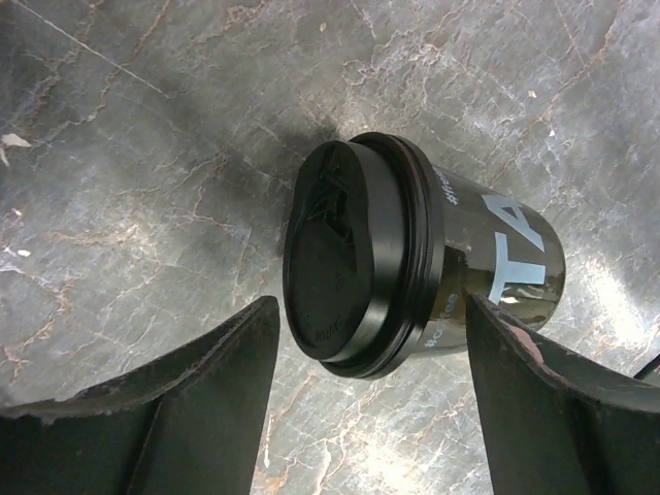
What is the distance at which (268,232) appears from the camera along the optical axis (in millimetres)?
204

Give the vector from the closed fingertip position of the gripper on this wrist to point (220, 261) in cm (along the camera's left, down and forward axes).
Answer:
(6.2, -1.3, 5.4)

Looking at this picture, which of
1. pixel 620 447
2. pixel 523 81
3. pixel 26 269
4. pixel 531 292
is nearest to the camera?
pixel 620 447

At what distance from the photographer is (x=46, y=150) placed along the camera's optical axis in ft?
0.577

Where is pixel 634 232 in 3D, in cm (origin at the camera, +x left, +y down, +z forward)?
(-18.8, -0.9, 25.6)

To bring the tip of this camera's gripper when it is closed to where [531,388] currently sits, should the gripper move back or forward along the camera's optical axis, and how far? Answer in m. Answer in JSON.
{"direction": "back", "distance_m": 0.067}

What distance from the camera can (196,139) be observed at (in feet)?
0.612

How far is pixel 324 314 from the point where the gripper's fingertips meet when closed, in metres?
0.016

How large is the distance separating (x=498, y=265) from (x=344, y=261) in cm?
5.4

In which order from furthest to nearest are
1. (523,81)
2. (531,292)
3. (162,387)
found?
1. (523,81)
2. (531,292)
3. (162,387)

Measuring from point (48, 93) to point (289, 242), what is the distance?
0.101 metres

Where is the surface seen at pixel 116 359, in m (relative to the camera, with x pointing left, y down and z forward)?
(0.093, 0.049, 0.205)

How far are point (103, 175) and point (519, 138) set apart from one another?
190mm

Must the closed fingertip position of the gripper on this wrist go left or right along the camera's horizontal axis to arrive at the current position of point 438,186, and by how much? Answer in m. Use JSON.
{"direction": "right", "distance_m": 0.021}

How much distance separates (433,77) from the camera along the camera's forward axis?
20.1 centimetres

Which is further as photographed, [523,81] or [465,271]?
[523,81]

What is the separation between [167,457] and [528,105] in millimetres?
218

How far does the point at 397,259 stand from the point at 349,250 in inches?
0.66

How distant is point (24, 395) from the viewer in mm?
200

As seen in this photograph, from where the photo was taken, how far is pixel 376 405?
0.808 feet

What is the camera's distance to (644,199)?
0.250 meters

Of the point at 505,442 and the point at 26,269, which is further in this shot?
the point at 26,269

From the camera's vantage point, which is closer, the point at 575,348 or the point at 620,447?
the point at 620,447

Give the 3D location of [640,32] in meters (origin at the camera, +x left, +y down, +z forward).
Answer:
(-0.165, -0.114, 0.219)

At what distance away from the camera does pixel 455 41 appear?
198mm

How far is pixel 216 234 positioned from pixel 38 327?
0.079m

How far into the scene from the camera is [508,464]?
96mm
